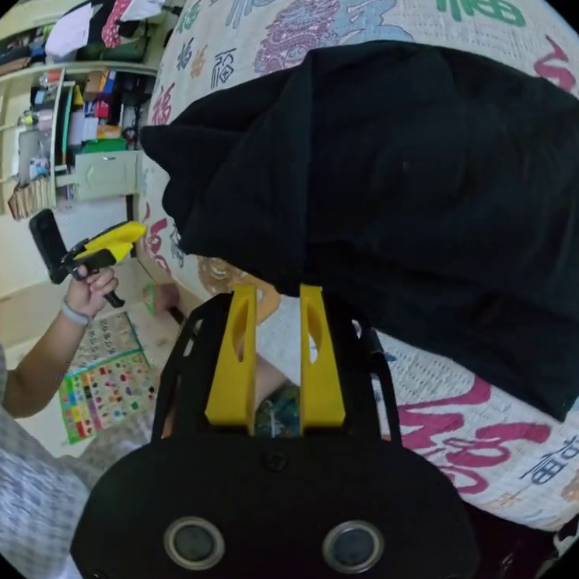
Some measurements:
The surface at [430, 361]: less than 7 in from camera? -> yes
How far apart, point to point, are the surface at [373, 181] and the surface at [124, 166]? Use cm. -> 192.9 cm
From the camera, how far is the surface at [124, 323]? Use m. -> 1.305 m
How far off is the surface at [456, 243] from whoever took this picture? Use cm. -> 9.7 cm
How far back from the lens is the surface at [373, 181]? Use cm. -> 11.2 cm
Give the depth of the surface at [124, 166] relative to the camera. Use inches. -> 48.2 in
